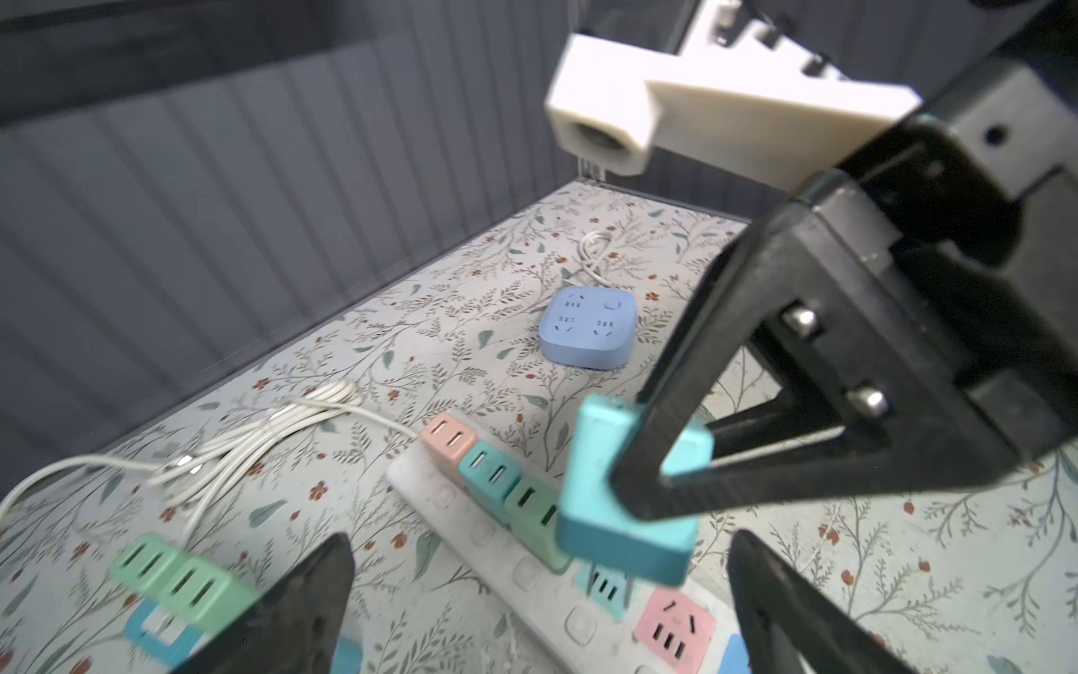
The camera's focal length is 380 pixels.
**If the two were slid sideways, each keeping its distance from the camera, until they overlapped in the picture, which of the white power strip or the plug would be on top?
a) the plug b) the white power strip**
a) the plug

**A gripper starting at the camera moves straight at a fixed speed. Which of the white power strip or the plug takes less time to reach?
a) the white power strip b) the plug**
b) the plug

